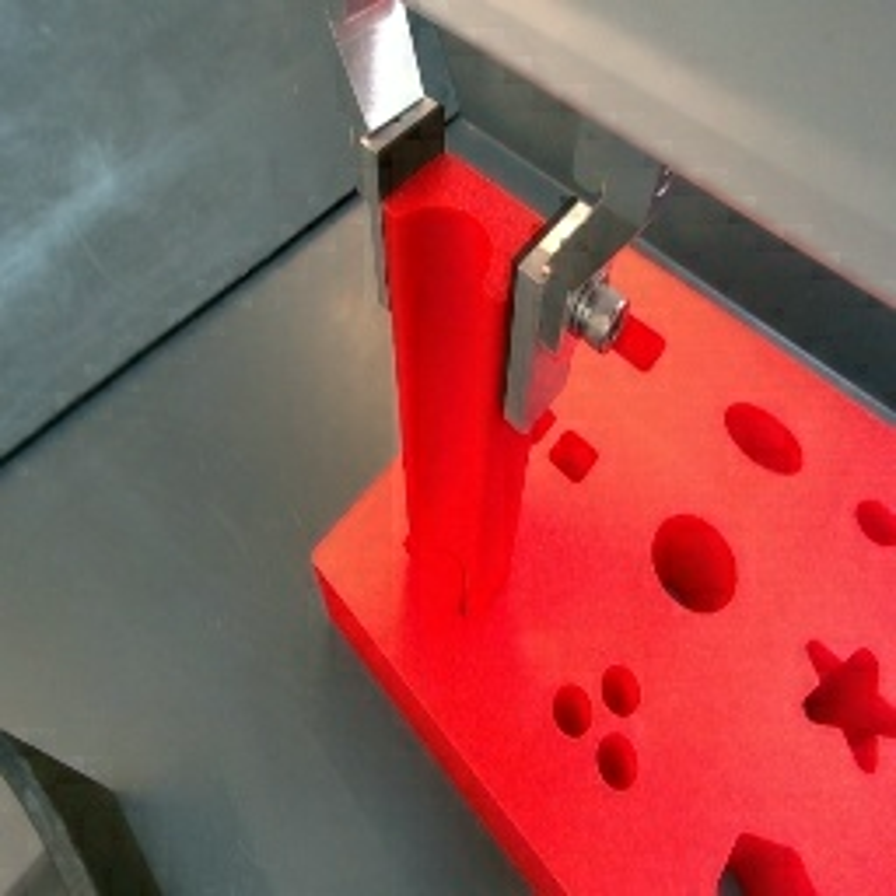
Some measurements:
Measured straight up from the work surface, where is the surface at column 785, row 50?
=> Its height is 8.9 inches.
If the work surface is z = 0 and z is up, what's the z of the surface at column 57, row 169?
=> Its height is 2.5 inches.
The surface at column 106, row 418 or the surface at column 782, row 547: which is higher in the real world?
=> It's the surface at column 782, row 547.
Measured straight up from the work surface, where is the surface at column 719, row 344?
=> It's 1.9 inches up.
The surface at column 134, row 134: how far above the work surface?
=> Its height is 2.4 inches.
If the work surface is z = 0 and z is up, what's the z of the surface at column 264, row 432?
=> It's 0.0 inches up.
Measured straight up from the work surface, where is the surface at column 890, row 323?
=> Its height is 1.4 inches.
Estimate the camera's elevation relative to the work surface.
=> The camera is at 10.1 inches.
